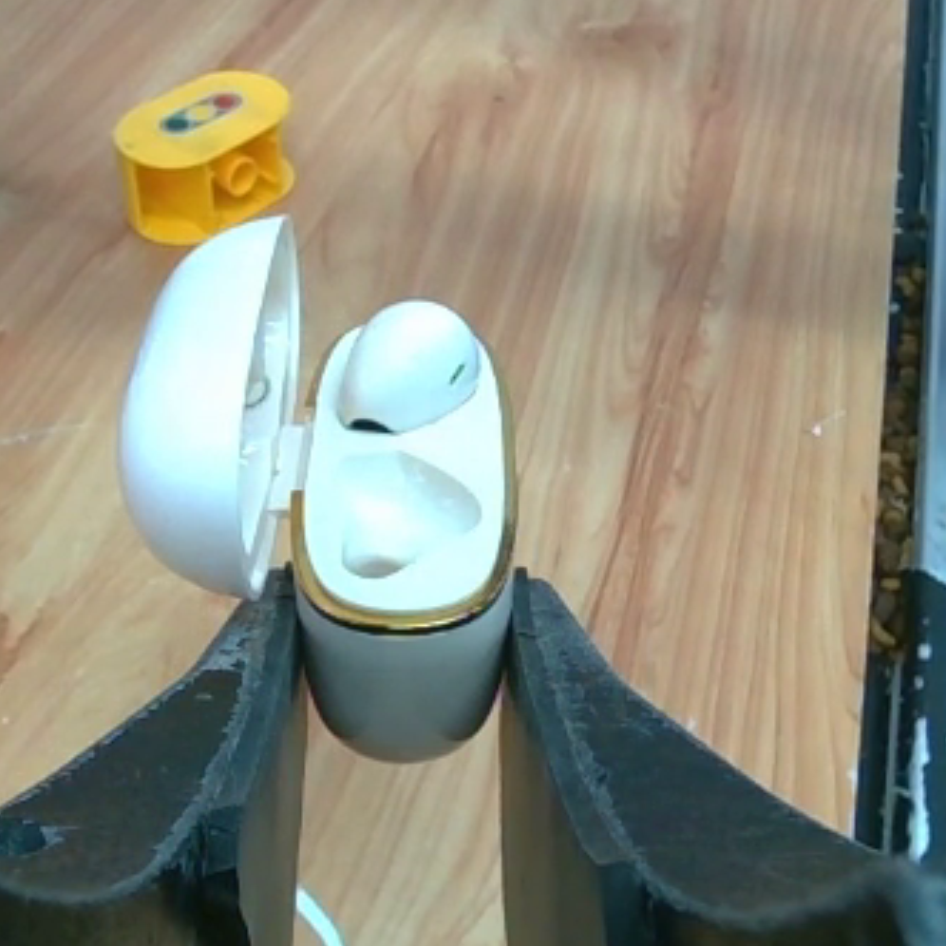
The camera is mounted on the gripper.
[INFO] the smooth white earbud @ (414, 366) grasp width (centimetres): 1.5
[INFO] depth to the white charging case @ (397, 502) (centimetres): 12.6
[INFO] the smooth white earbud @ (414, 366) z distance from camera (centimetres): 13.5
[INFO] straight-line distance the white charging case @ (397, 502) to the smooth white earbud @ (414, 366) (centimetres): 1.8
